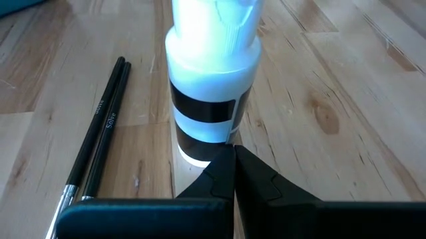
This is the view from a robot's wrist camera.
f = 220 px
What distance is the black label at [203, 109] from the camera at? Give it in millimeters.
83
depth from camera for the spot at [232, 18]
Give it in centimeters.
6.0
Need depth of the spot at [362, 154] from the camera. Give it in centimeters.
13.9
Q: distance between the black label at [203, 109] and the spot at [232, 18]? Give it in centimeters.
3.5
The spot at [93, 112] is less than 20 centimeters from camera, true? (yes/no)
Yes.
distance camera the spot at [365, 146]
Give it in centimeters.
14.3
